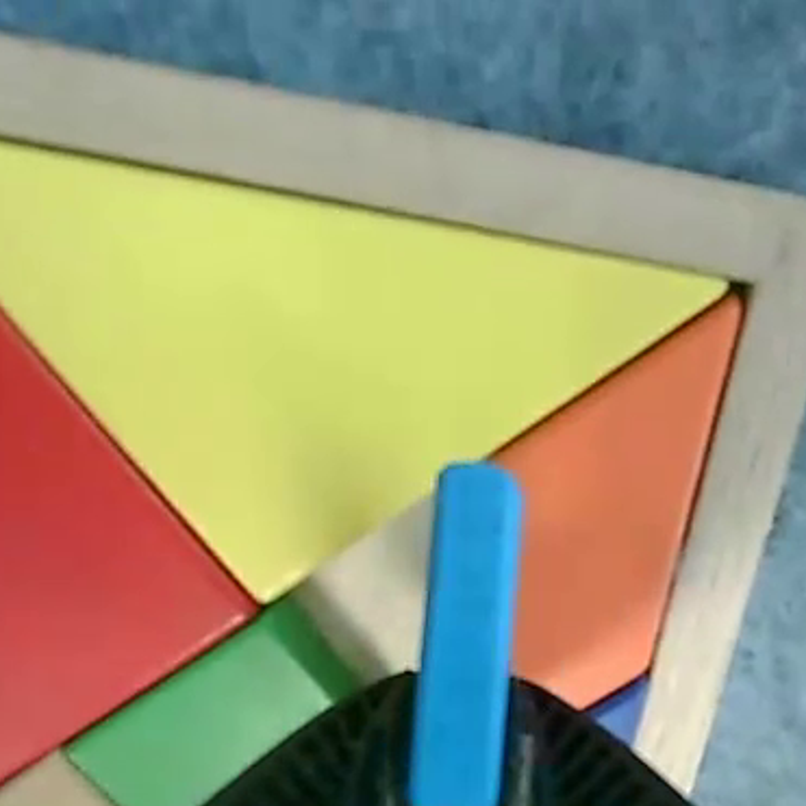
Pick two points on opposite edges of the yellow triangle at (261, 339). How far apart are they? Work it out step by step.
Real span ≈ 4.4 cm
Opposite edges: (219, 561), (290, 194)
Span in pixels = √((290 − 219)² + (561 − 194)²) = 374 px
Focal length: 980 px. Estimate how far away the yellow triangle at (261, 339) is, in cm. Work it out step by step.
Distance from the camera = focal length × real span ÷ span in pixels = 980 × 4.4 ÷ 374 = 11.5 cm
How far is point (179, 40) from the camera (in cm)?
11.0
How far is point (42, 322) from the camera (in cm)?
11.1
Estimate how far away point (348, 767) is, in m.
0.10
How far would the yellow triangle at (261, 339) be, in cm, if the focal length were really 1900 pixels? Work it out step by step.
Distance from the camera = focal length × real span ÷ span in pixels = 1900 × 4.4 ÷ 374 = 22.4 cm
